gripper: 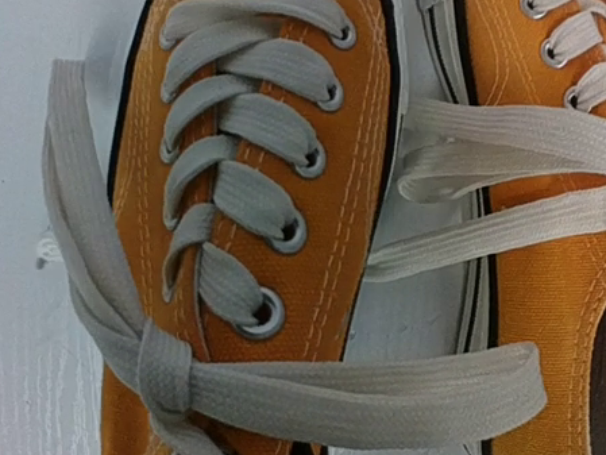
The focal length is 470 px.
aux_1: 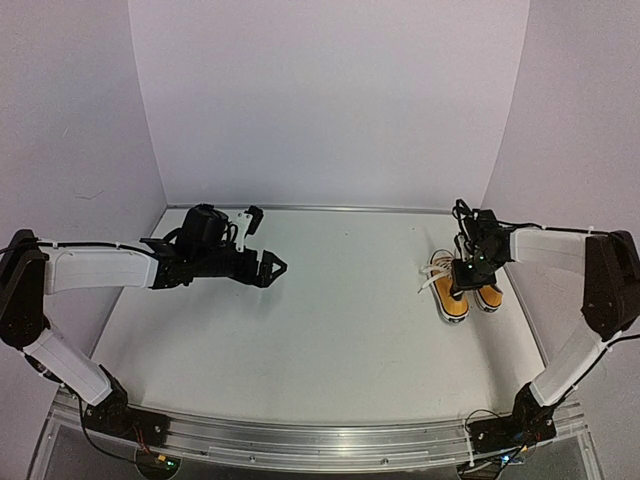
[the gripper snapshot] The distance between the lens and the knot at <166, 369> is 7.6 cm.
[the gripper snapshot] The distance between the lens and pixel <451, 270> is 16.5 cm.
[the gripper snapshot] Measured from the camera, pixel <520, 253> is 12.8 cm away.
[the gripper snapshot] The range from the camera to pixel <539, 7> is 12.1 cm.
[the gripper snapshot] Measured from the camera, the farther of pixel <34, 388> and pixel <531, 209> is pixel <34, 388>.
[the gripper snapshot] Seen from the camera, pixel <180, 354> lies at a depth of 7.9 cm.
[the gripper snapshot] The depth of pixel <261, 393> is 7.5 cm.
